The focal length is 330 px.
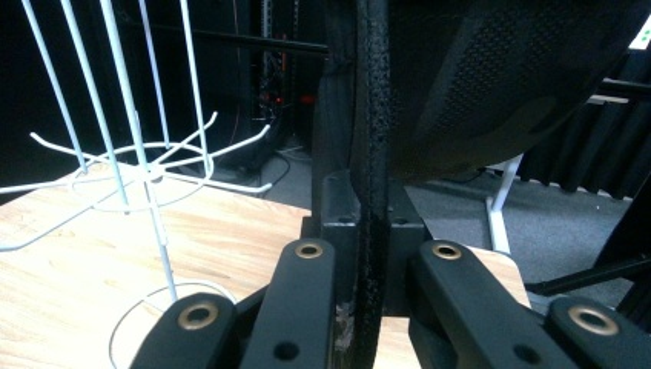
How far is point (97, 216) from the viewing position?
526mm

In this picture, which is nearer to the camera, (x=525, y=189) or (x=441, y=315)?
(x=441, y=315)

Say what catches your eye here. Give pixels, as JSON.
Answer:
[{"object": "cap", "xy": [492, 85]}]

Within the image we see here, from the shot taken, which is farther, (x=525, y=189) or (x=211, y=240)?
(x=525, y=189)

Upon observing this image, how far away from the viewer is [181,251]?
47.5 centimetres

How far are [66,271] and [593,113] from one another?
2.37 meters

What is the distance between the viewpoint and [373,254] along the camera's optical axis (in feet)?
0.25

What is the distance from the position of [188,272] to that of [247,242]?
0.315 ft

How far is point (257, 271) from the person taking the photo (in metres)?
0.45

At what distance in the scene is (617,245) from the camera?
113.5 cm

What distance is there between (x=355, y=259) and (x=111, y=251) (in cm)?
49.5

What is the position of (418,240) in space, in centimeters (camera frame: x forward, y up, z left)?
(7.8, -1.3, -2.2)

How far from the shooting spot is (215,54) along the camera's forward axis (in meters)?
1.58

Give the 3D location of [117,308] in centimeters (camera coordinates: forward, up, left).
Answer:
(38.3, -14.3, 24.0)

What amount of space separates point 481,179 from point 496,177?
12.2 cm

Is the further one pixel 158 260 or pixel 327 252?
pixel 158 260

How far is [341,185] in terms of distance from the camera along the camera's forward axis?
0.10 m

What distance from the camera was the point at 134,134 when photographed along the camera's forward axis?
0.804 feet
